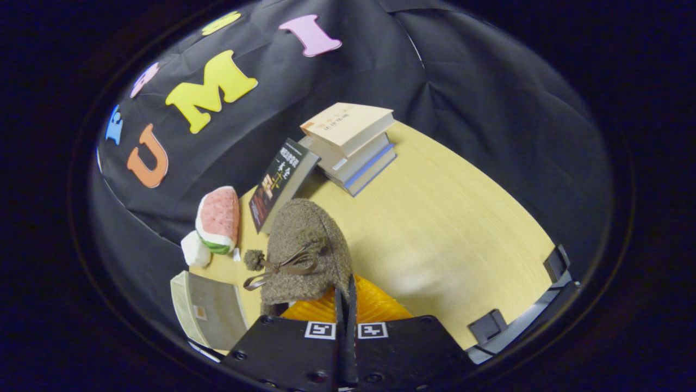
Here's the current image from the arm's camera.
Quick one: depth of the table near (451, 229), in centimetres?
~27.2 cm

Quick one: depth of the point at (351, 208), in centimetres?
~39.7 cm

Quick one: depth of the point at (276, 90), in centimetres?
~49.3 cm

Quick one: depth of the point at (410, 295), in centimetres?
~22.4 cm

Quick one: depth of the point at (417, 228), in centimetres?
~30.4 cm

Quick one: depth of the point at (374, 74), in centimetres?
~57.3 cm

